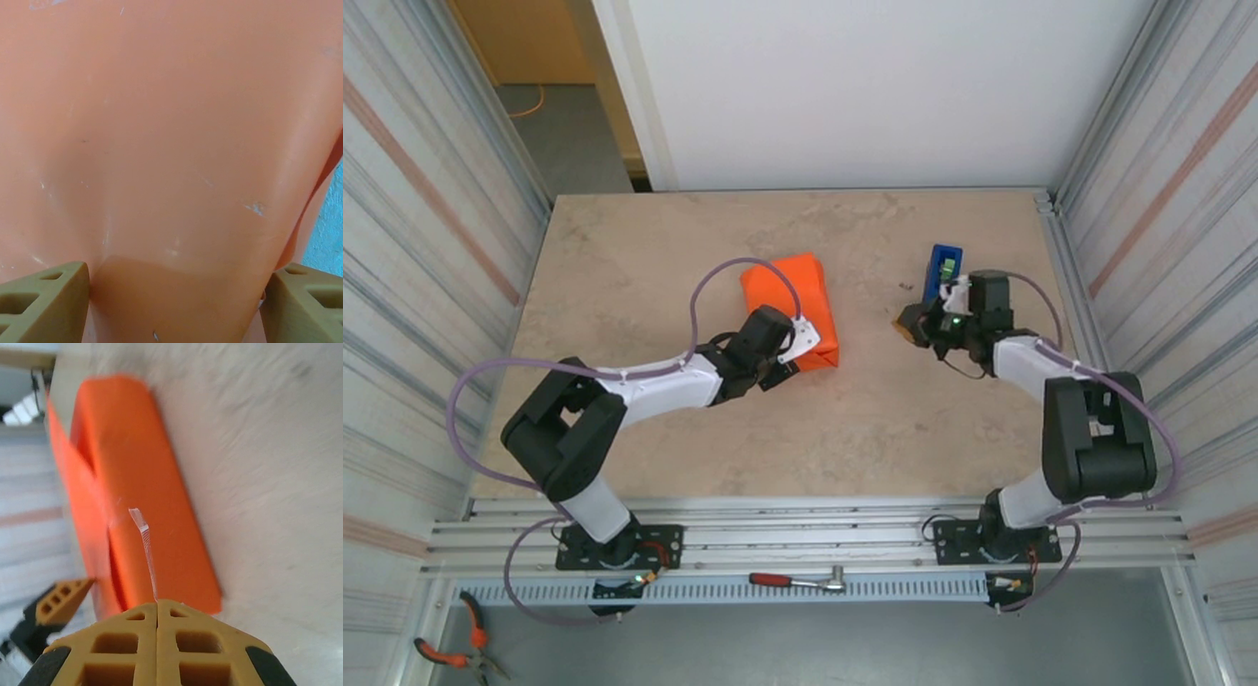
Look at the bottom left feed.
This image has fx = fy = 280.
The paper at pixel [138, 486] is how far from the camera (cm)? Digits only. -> 22
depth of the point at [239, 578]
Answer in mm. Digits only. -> 209
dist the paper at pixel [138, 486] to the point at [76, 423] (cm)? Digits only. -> 9
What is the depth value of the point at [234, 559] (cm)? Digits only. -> 21
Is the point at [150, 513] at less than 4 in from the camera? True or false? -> false
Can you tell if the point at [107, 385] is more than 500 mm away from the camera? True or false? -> false
